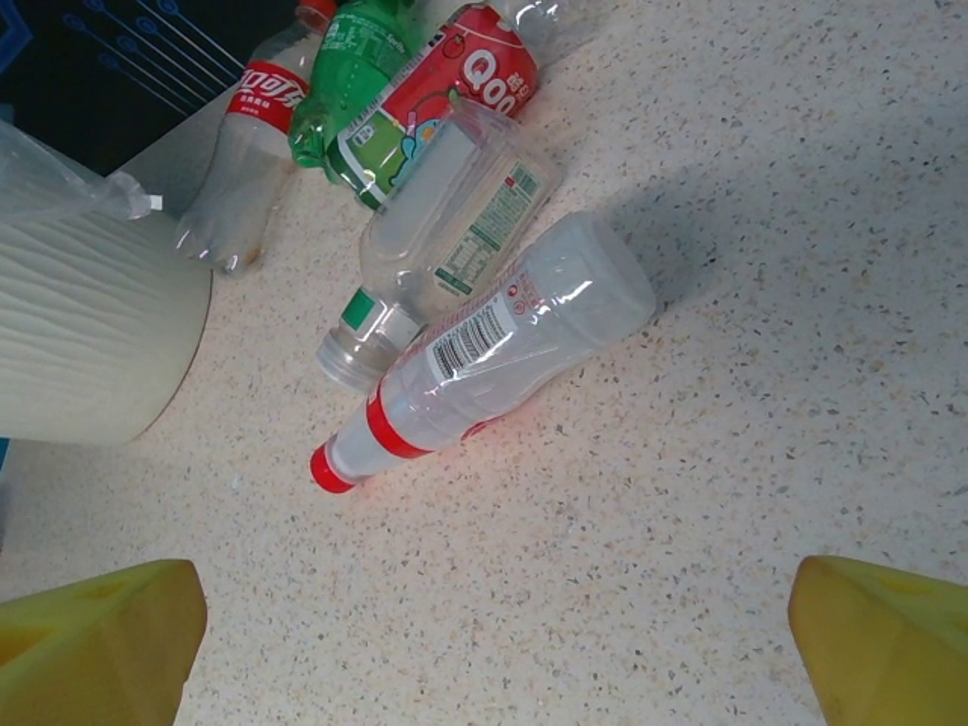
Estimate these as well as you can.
Input: What do the fingertips have to move, sideways, up/down and forward/back, to reach the green bottle at (365, 52)? Answer in cm.
Output: left by 8.3, up by 8.8, forward by 37.2
